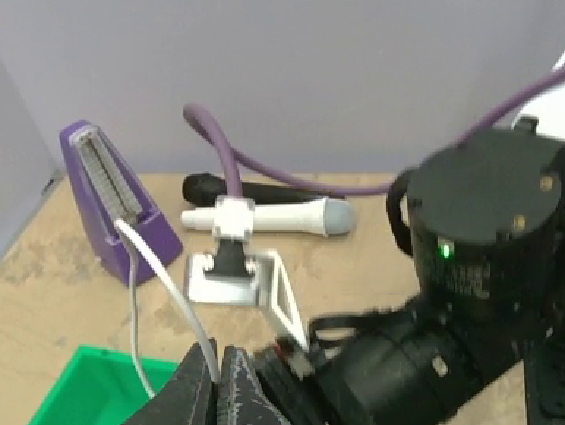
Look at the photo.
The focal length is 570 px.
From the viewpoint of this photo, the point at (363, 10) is 710 millimeters away.
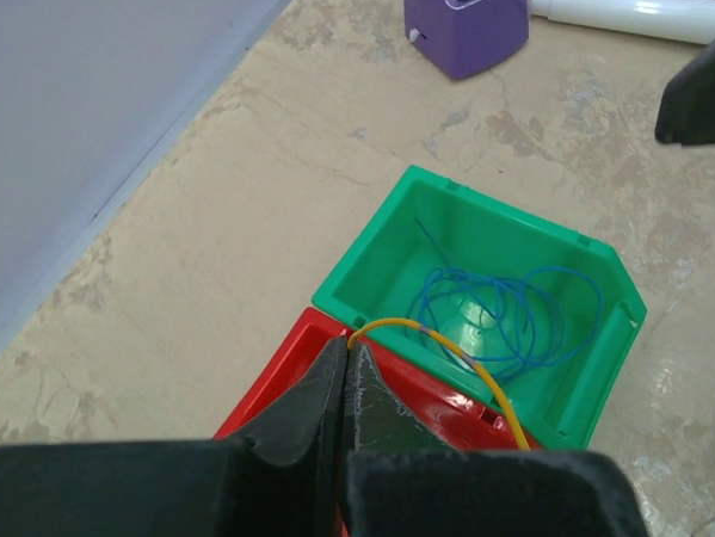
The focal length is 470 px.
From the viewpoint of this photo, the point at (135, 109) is 477 millimeters away.
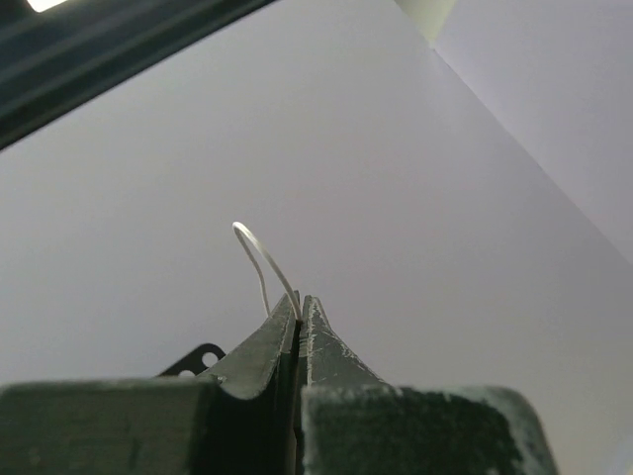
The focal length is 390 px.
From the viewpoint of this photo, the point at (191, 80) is 787 millimeters away.
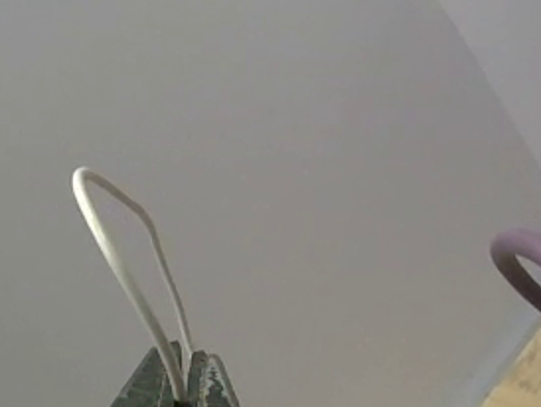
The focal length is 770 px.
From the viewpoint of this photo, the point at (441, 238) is 950 millimeters away.
